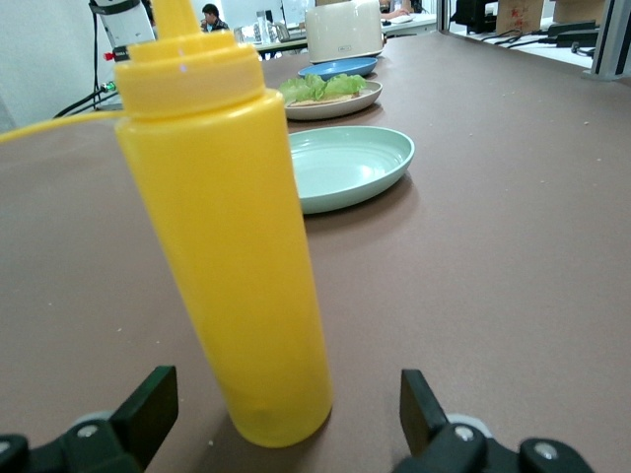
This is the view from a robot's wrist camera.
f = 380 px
> quick one: wrist camera frame, up or down for the fingers to point at the upright yellow squeeze bottle
Up
> lateral delta fingertips to the upright yellow squeeze bottle
Left: 1.2 cm
